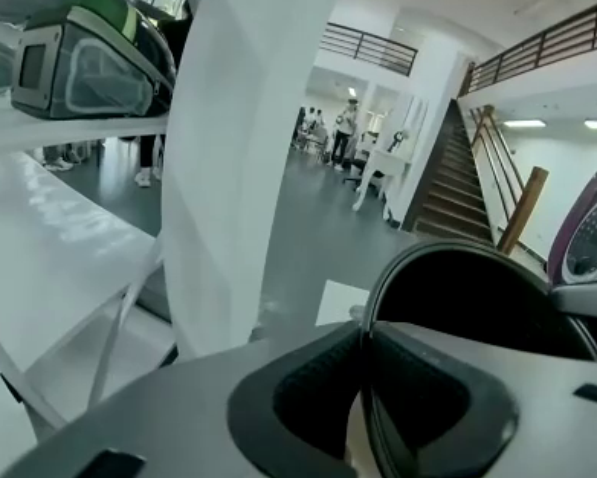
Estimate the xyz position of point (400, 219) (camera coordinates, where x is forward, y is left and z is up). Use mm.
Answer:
(2341, -1112, 207)

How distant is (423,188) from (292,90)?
2115 mm

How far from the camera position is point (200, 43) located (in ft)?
1.217

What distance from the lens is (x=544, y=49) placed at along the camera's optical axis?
144.2 centimetres

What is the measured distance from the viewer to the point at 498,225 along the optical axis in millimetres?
2385

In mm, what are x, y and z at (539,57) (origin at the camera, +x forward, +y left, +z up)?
(1564, -3472, 2764)

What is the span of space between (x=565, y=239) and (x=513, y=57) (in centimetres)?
514.8

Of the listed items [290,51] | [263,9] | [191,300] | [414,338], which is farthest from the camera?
[191,300]

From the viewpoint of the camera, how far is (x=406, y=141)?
2.441 metres

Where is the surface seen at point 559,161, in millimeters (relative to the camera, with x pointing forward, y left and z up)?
(2068, -4171, 1200)

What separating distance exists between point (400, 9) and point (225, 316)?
7015mm

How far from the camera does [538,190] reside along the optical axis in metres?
1.685

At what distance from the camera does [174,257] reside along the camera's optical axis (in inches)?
23.73

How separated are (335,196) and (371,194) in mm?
702

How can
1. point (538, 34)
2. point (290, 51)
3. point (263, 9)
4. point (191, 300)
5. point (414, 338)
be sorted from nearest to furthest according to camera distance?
point (414, 338) < point (263, 9) < point (290, 51) < point (191, 300) < point (538, 34)

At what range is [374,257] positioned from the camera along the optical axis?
1934 mm

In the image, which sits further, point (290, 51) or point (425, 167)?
point (425, 167)

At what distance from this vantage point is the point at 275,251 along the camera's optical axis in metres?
1.812

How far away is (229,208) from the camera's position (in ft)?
1.655

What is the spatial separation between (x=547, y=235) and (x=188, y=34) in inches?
180.29

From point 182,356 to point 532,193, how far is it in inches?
131.34

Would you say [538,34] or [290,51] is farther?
[538,34]
